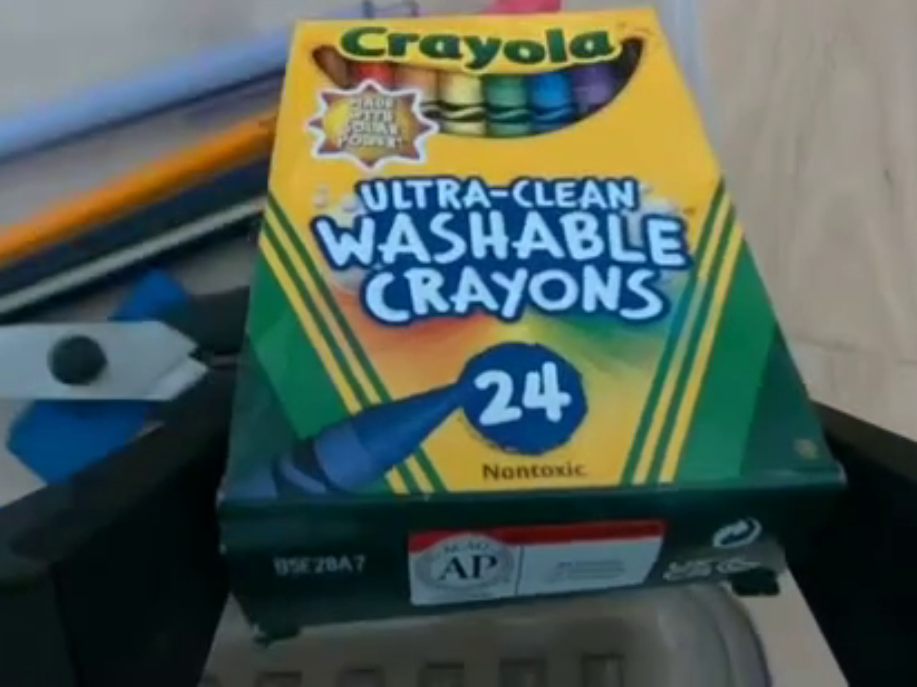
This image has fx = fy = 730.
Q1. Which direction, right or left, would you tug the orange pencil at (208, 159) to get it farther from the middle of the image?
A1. left

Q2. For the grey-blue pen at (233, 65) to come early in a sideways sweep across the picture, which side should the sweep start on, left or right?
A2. left

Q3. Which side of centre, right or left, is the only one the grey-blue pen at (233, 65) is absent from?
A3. right

